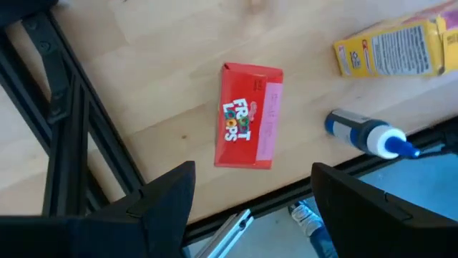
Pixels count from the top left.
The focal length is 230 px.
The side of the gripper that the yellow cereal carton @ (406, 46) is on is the right.
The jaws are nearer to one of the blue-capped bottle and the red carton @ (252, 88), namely the red carton.
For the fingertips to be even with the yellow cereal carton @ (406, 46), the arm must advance 8.9 centimeters.
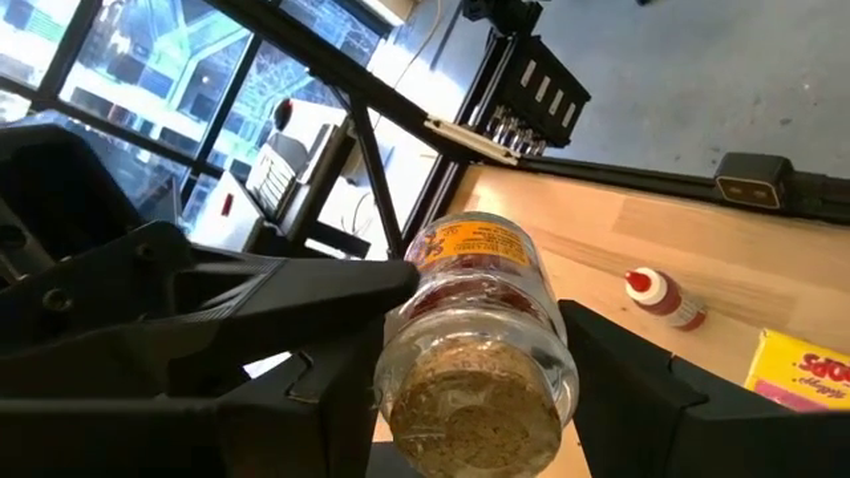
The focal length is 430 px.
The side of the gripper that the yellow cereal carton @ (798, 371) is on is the right.
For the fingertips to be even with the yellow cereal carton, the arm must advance 10.7 centimeters.
